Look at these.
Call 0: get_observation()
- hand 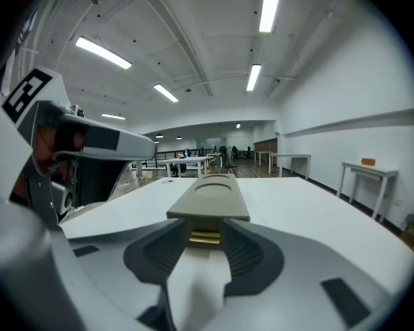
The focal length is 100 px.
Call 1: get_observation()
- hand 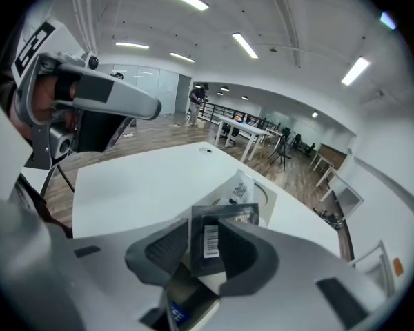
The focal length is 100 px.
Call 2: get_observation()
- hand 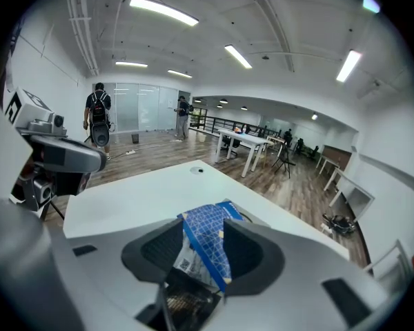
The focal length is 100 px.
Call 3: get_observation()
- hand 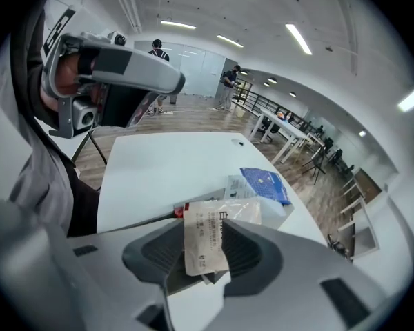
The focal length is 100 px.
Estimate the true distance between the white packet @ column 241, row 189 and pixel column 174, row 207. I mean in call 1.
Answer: 15 cm
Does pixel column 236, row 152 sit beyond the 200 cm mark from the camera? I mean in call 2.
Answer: yes
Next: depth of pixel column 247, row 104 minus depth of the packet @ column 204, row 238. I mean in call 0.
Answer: 363 cm
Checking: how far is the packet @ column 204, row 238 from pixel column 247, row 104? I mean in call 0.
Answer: 476 cm
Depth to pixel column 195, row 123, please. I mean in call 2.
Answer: 577 cm
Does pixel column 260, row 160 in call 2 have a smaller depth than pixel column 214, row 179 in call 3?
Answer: no
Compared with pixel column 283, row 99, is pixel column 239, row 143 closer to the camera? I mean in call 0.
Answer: no
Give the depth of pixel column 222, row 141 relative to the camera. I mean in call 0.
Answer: 584 cm
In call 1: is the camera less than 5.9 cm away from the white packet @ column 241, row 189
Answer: no
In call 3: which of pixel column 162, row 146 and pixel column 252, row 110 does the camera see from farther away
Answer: pixel column 252, row 110
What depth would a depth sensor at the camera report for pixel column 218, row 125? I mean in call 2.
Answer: 543 cm
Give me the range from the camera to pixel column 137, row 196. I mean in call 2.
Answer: 27 cm
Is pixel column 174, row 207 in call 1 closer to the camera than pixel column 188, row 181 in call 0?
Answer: yes
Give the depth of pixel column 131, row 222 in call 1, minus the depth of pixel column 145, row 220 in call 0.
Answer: -5 cm
